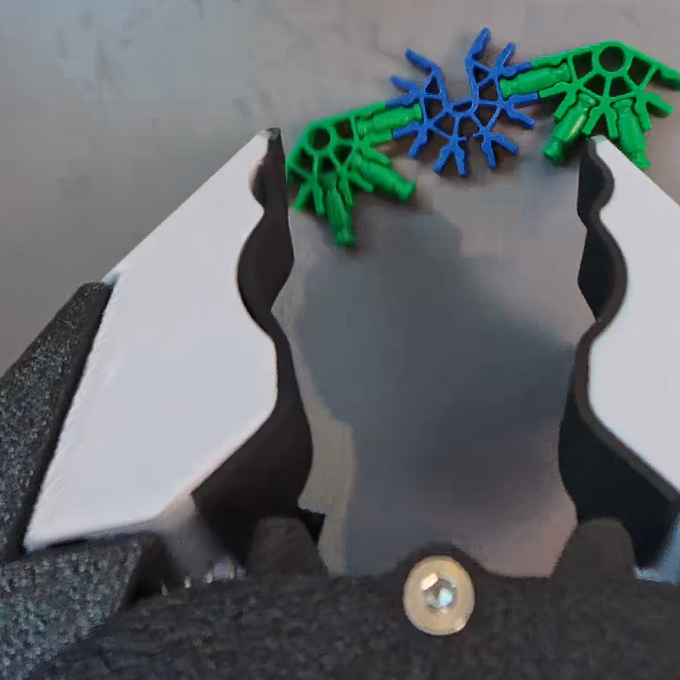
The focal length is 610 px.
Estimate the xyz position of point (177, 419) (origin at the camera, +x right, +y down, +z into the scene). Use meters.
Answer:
(-0.018, 0.008, 0.079)

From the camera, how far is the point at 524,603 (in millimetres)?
56

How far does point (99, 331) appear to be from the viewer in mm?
91

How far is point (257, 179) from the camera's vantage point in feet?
0.38

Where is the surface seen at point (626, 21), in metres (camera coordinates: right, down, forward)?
(0.071, -0.079, 0.130)

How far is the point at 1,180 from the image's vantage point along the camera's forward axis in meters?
0.19

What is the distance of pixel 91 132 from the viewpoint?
18.0 cm

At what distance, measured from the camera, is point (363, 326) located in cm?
16.4

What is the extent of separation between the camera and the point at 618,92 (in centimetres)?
13.1

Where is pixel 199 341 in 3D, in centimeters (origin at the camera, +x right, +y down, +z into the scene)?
(-1.8, -0.1, 8.7)

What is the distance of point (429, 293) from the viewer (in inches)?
6.20

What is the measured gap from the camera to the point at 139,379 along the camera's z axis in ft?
0.28
